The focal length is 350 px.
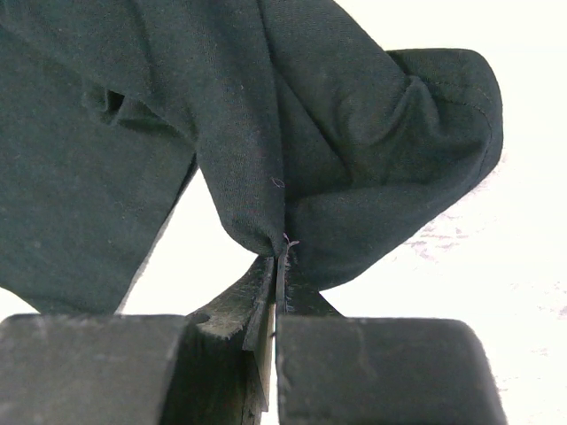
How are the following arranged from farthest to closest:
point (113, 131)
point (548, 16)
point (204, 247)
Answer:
1. point (204, 247)
2. point (113, 131)
3. point (548, 16)

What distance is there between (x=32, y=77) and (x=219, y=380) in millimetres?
201

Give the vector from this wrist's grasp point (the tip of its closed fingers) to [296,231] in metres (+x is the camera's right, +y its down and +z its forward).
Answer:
(0.008, -0.008, 0.022)

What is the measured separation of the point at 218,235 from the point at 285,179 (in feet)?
0.187

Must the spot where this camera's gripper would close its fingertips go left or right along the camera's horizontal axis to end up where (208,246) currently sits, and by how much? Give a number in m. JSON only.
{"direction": "left", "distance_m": 0.043}

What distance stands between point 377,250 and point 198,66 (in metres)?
0.119

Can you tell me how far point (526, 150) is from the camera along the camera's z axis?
16.8 centimetres

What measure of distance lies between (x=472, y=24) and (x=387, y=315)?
0.161 metres

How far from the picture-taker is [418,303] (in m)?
0.208

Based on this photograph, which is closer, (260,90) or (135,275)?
(260,90)

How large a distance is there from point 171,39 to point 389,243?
0.450 feet

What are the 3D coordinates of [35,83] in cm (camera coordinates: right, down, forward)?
(-13.2, -6.6, 17.9)

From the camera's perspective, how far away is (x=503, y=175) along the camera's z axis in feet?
0.571

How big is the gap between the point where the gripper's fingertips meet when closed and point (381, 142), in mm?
71

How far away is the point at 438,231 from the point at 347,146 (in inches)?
2.79

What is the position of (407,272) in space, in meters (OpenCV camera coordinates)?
(0.067, 0.036, 0.201)

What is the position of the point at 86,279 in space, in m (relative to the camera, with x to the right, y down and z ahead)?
(-0.131, 0.044, 0.223)

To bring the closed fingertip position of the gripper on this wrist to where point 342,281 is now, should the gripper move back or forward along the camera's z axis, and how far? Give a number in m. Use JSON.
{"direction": "forward", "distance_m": 0.034}

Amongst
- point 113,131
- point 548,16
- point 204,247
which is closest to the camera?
point 548,16

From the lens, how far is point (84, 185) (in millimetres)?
197

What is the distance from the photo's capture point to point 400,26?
0.500 feet

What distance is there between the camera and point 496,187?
0.580 ft

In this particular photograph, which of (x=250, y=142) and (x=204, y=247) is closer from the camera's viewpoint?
(x=250, y=142)

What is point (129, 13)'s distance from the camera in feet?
0.499

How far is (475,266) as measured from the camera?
0.641 ft

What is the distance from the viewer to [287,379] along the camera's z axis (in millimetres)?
30

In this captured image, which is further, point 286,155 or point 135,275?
point 135,275
